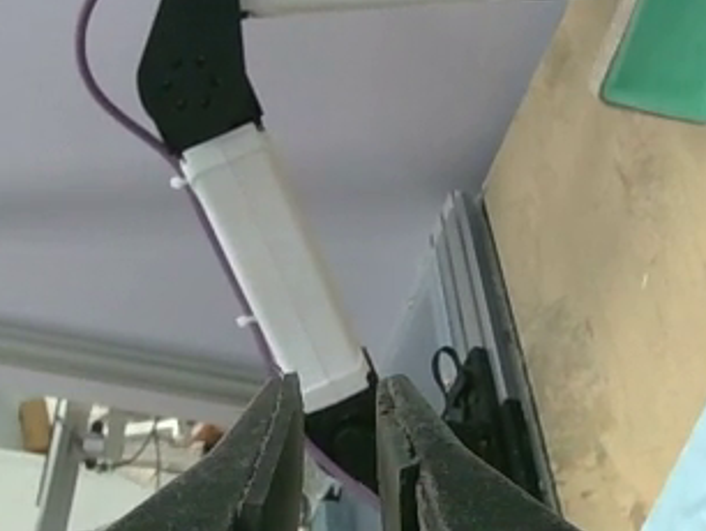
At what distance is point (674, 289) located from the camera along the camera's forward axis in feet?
1.623

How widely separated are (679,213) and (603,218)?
0.089m

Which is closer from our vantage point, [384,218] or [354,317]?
[384,218]

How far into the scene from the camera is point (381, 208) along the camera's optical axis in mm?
874

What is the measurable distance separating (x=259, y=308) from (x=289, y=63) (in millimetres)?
273

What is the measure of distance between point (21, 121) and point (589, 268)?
20.29 inches

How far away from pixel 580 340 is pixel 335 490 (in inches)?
20.53

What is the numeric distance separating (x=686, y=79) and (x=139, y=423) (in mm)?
1189

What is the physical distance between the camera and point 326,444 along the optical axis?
602 mm

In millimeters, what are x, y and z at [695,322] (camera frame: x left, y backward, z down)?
(-178, -472, 29)

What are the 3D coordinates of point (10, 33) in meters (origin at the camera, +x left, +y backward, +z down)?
(0.285, -0.748, -0.193)

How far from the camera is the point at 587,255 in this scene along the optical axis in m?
0.606

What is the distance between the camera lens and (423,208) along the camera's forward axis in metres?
0.875

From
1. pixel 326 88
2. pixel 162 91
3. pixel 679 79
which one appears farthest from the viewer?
pixel 326 88

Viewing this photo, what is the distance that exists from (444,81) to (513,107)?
68mm

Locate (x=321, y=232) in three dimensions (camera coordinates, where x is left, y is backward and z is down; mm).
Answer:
(31, -895, -33)

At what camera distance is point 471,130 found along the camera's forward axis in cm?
81.3

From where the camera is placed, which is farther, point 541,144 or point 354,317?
point 354,317

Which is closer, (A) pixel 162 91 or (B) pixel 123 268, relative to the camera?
(A) pixel 162 91

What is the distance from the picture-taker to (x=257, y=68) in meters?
0.767

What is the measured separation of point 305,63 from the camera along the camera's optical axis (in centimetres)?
76.7

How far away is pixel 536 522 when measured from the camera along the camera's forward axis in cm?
8.4

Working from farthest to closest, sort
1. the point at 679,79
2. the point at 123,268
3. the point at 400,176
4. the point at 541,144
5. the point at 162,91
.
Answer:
the point at 123,268 → the point at 400,176 → the point at 541,144 → the point at 162,91 → the point at 679,79
